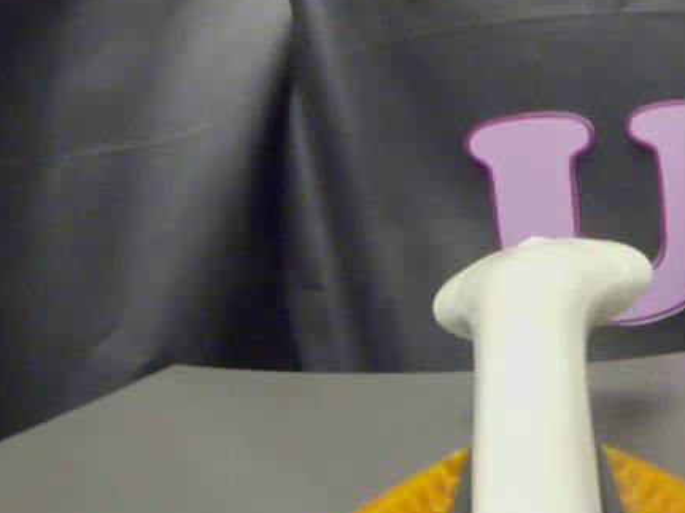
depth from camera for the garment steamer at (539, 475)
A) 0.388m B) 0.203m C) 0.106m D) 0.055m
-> C)
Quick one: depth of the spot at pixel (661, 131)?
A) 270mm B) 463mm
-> B)
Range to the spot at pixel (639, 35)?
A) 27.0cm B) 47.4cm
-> B)
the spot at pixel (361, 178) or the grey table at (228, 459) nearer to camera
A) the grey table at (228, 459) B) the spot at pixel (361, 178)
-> A)
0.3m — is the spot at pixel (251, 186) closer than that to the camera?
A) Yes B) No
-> B)
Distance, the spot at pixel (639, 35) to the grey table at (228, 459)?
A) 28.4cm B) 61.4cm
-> B)
